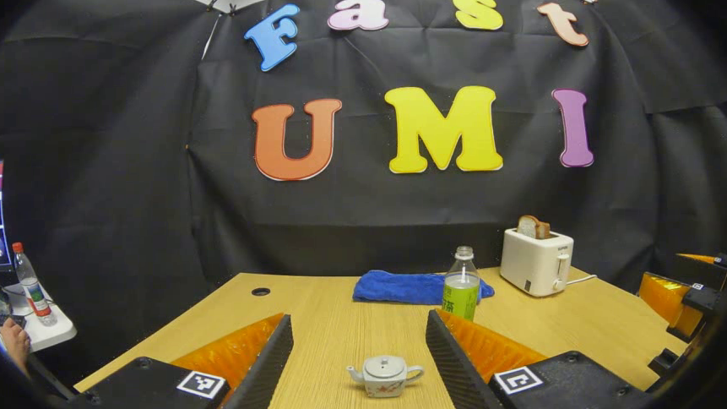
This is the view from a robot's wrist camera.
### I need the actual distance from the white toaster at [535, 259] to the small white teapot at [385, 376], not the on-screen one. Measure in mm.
449 millimeters

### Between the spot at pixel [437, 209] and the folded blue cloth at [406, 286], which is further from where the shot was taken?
the spot at pixel [437, 209]

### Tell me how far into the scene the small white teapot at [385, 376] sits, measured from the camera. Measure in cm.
25.5 centimeters

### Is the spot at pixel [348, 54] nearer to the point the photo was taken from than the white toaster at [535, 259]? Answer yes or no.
no

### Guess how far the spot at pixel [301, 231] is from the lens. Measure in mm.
769 millimeters

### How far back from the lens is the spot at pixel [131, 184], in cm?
59.4 centimeters

